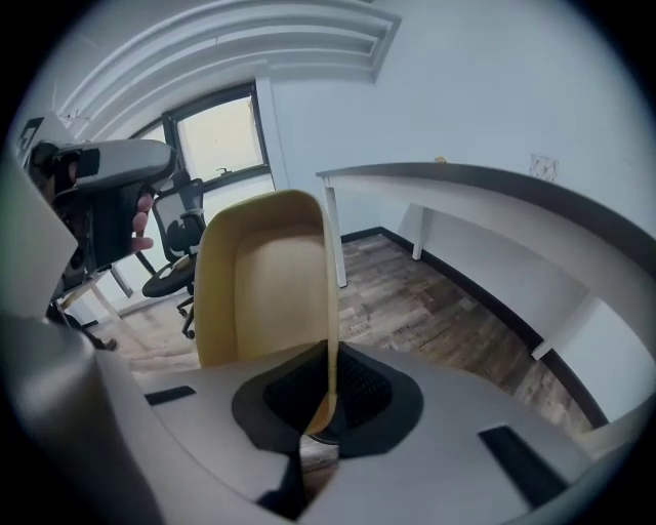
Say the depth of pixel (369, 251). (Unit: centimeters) Approximately 168.1 cm
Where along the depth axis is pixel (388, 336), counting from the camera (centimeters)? Approximately 82.1 cm
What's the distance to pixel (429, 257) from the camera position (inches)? Approximately 50.5 in
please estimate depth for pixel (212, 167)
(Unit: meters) Approximately 1.370 m
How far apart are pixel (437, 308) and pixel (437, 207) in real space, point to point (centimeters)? Approximately 95.7 cm
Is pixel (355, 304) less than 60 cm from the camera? No
